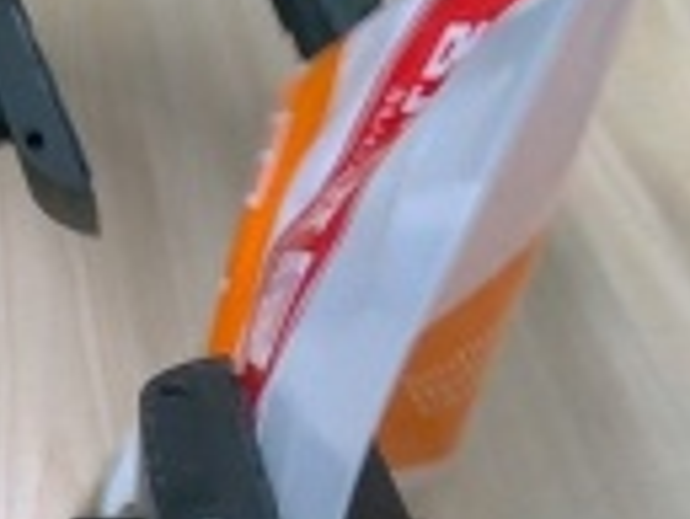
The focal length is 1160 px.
Less than 19 centimeters between the lens and the surface at [248, 403]? True or false?
true
I'd like the distance from the camera to the surface at [24, 516].
Roughly 26.1 centimeters.
The surface at [548, 500] — depth?
Estimated at 25.6 centimeters.
Is it the case that the surface at [189, 24] is closer to the camera than the surface at [216, 500]? True or false?
false
Measure the straight-line distance from the surface at [189, 24] to the surface at [216, 500].
Estimated: 31.3 centimeters.
